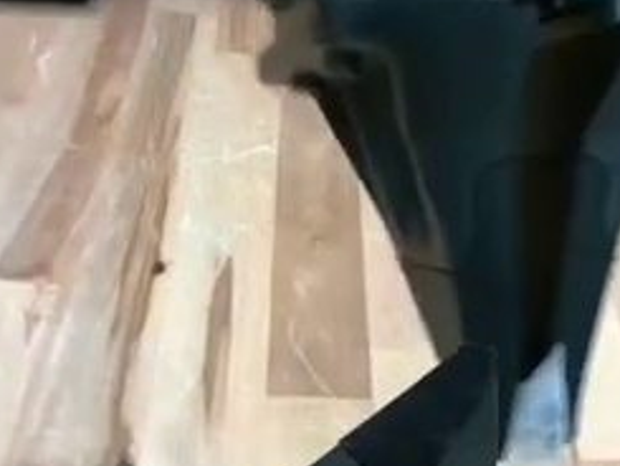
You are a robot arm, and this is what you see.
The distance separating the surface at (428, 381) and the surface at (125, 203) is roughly 355 mm.
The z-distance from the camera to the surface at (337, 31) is 109 mm.
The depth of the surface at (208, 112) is 497 mm.
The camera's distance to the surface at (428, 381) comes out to 90 mm.
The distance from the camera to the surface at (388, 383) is 356 mm.
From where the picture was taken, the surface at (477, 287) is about 128 mm away.
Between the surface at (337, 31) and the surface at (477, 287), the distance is 45 mm.
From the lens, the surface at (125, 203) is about 429 mm away.
